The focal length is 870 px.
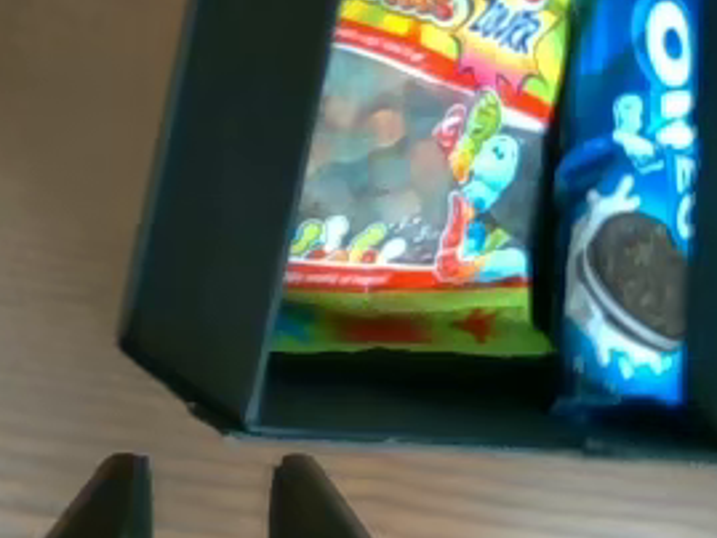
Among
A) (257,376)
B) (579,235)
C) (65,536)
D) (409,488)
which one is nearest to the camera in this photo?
(65,536)

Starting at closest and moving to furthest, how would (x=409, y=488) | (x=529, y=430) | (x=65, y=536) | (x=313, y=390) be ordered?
(x=65, y=536) < (x=313, y=390) < (x=529, y=430) < (x=409, y=488)

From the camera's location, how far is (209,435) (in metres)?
0.289

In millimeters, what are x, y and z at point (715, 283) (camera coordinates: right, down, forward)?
(123, 4, 332)

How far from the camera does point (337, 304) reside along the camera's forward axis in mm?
280

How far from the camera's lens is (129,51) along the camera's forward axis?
249 mm

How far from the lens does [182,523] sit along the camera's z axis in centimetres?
29.0

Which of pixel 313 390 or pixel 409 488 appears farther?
pixel 409 488

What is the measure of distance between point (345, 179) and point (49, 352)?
10.5cm

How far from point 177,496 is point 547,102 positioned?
0.191m

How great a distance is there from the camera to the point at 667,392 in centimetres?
31.6

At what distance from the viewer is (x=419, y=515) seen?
1.139ft

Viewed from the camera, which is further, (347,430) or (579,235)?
(579,235)

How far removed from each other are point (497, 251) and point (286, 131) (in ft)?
0.423

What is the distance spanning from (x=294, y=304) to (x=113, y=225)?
0.061 metres

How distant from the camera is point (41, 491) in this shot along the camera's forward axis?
0.851ft

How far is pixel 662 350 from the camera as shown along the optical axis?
12.32 inches

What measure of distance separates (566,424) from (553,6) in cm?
14.5

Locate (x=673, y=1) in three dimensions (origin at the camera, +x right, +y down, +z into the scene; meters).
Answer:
(0.109, -0.095, 0.322)

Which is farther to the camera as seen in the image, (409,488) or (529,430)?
(409,488)

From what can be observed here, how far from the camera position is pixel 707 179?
0.338 meters

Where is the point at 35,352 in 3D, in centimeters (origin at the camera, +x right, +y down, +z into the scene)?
(-9.6, 2.6, 25.0)

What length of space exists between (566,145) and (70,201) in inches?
7.06
